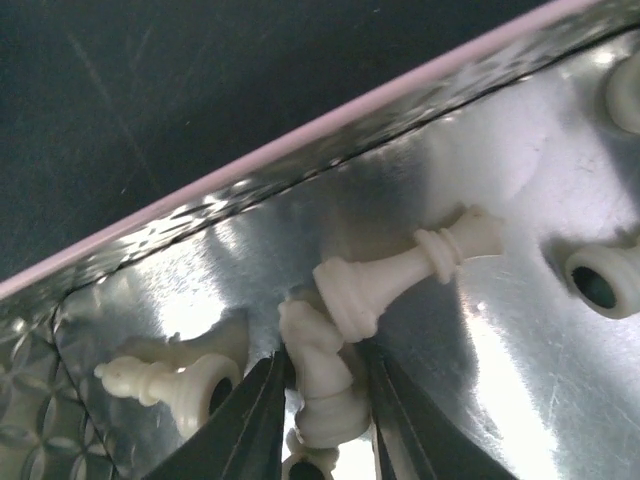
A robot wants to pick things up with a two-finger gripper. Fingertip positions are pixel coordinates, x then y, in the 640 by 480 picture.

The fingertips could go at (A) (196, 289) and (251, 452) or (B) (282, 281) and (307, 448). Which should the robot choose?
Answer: A

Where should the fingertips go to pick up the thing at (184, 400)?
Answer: [[168, 290], [207, 464]]

